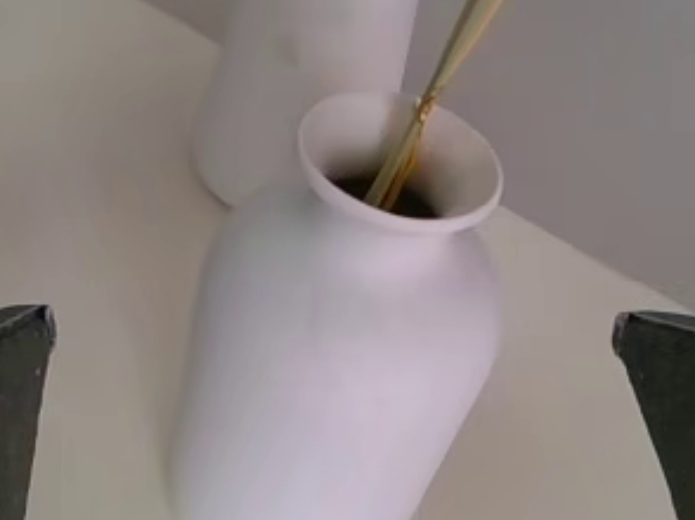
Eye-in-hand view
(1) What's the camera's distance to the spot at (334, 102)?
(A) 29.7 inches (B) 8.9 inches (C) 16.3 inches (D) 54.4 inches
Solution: (B) 8.9 inches
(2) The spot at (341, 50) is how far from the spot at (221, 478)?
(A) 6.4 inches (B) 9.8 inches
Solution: (A) 6.4 inches
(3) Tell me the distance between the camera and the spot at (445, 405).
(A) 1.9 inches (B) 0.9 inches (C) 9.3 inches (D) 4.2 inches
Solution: (C) 9.3 inches
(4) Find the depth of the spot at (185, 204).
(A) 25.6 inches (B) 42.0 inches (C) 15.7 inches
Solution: (C) 15.7 inches
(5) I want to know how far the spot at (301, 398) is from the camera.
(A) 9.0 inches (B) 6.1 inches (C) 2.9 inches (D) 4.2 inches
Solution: (A) 9.0 inches
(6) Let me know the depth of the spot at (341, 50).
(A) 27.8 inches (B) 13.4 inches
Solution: (B) 13.4 inches
